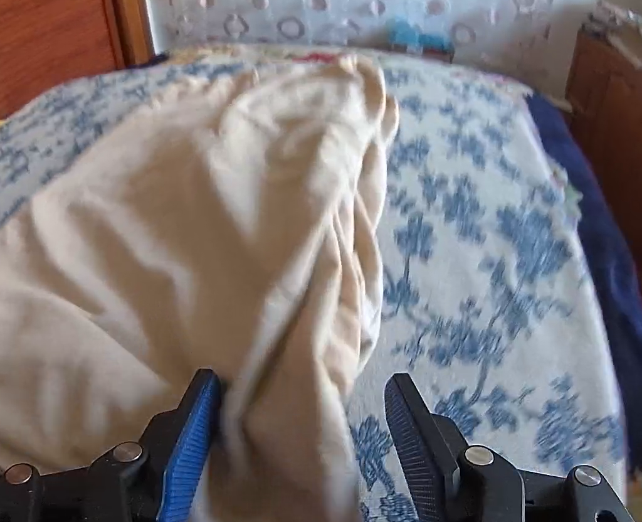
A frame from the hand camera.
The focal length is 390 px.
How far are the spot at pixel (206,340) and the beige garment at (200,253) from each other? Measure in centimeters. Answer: The distance is about 4.8 centimeters.
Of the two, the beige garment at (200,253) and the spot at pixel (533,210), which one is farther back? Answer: The spot at pixel (533,210) is further away.
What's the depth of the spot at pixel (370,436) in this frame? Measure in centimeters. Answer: It's roughly 13.4 centimeters from the lens.
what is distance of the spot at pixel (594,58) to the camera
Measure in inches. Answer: It's roughly 52.5 inches from the lens.
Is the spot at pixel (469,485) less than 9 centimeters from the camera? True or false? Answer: True
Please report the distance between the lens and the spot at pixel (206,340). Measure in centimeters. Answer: The depth is 13.1 centimeters.
